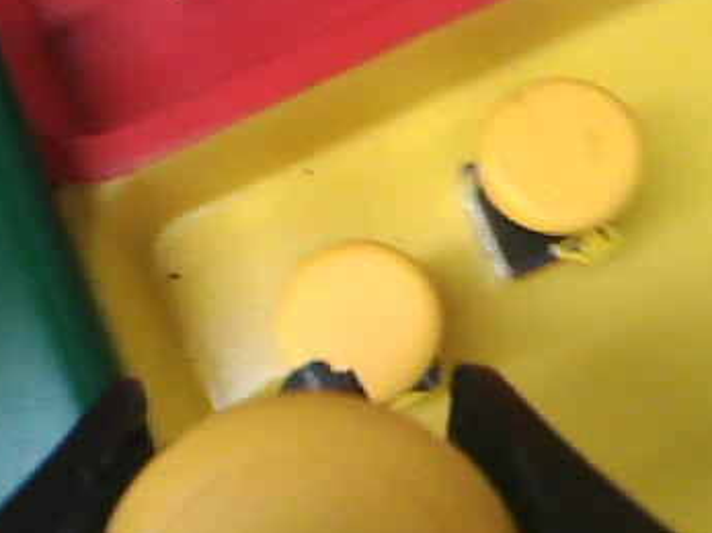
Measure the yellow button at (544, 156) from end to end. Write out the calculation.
Actual size ≈ 3.7 cm
Opposite edges: (479, 156), (641, 156)
Size in pixels = 641 − 479 = 162 px
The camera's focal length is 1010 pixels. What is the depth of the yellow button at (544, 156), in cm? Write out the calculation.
Depth = focal length × actual size / size in pixels = 1010 × 3.7 / 162 = 23.1 cm
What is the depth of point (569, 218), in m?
0.231
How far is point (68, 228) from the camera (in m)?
0.260
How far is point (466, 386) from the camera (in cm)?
10.9
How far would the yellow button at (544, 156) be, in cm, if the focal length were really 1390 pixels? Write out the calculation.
Depth = focal length × actual size / size in pixels = 1390 × 3.7 / 162 = 31.7 cm
